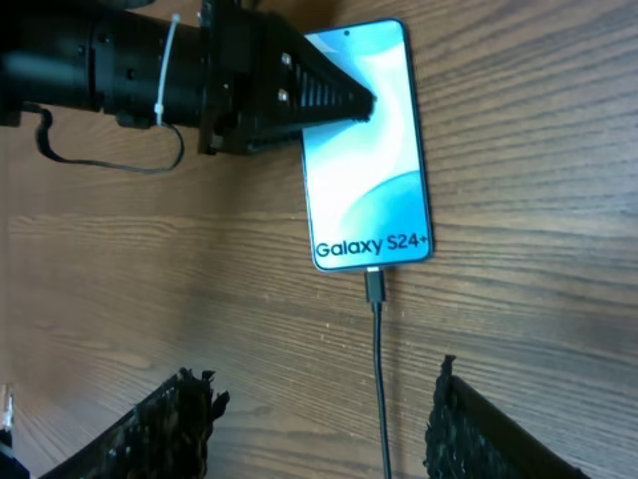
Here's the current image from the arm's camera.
- point [479, 61] depth value: 0.25 m
- point [247, 61] camera range: 0.22 m
- farther of point [422, 76] and point [53, 264]: point [53, 264]
- depth of point [140, 241]: 0.49 m
- camera depth of point [399, 216]: 0.27 m
- Euclidean distance point [247, 61] to point [479, 61]: 0.14 m
- 3D dist point [53, 264] to point [422, 76]: 0.61 m
